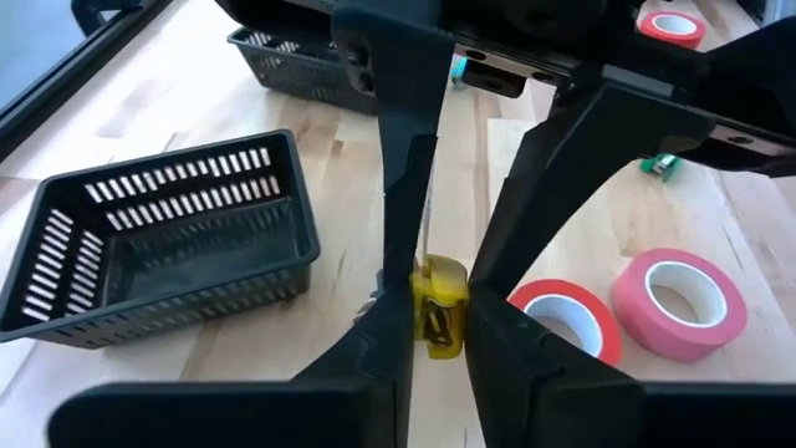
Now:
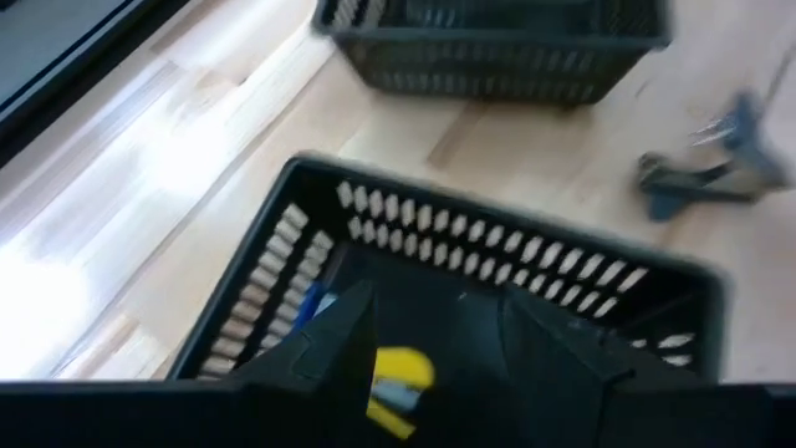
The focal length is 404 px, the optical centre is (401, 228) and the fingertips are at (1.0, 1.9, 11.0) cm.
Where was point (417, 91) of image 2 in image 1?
[148, 334]
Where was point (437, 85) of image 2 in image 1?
[163, 325]
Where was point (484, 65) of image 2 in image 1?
[193, 303]
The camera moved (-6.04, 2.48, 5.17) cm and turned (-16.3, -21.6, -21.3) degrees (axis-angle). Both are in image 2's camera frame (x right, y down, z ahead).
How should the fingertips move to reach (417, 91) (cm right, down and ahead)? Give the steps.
Same point in image 1: (148, 334)
Lens distortion: small
With the camera's turn undone = (148, 334) rotated by (16.3, 21.6, 21.3) degrees = (327, 153)
Disparity in x = 327 - 417 = -90 px
Pixels from centre = 327 - 401 = -74 px
Depth = (focal length * move right - pixels from centre * move ahead) / disparity = (404 * (-6.04) - (-74) * 5.17) / (-90) = (-2440.16 - (-382.58)) / (-90) = -2057.58 / (-90) = 22.9 cm
Right of the camera = (x - centre x) * depth / focal length = (417 - 401) * 22.9 / 404 = 0.9 cm
Down from the camera = (y - centre y) * depth / focal length = (91 - 228) * 22.9 / 404 = -7.8 cm
Offset = (right, down, depth) - fingertips = (0.9, -7.8, 22.9) - (1.0, 1.9, 11.0) = (-0.1, -9.7, 11.9) cm
Between the fingers? no
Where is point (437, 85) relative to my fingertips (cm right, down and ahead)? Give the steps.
Same point in image 1: (163, 325)
Lens distortion: small
With the camera's turn undone = (163, 325) rotated by (16.3, 21.6, 21.3) degrees = (340, 150)
Disparity in x = 340 - 437 = -97 px
Pixels from centre = 340 - 401 = -61 px
Depth = (focal length * move right - pixels from centre * move ahead) / disparity = (404 * (-6.04) - (-61) * 5.17) / (-97) = (-2440.16 - (-315.37)) / (-97) = -2124.79 / (-97) = 21.9 cm
Right of the camera = (x - centre x) * depth / focal length = (437 - 401) * 21.9 / 404 = 2.0 cm
Down from the camera = (y - centre y) * depth / focal length = (85 - 228) * 21.9 / 404 = -7.8 cm
Offset = (right, down, depth) - fingertips = (2.0, -7.8, 21.9) - (1.0, 1.9, 11.0) = (1.0, -9.7, 10.9) cm
Between the fingers? no
